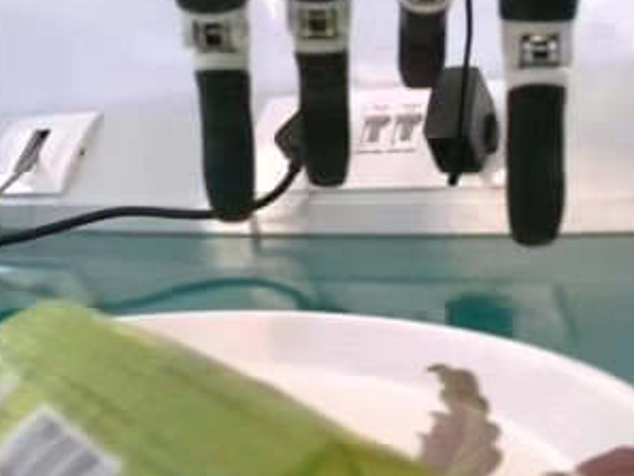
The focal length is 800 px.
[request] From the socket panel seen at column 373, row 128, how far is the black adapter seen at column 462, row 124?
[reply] 9.7 centimeters
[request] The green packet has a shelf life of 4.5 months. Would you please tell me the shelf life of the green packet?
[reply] 4.5 months
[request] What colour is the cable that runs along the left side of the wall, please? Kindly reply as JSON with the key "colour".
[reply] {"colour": "black"}
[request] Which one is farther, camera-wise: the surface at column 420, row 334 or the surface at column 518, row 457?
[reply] the surface at column 420, row 334
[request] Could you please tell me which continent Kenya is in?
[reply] Kenya is in Africa.
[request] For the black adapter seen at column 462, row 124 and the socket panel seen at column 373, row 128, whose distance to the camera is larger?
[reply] the socket panel
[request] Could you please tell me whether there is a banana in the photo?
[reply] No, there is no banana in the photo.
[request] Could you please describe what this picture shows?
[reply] Black robotic fingertips hang above a white dish with a leaf-like brown pattern and a green packet, with wall sockets, a cable and a black plug-in adapter behind them.
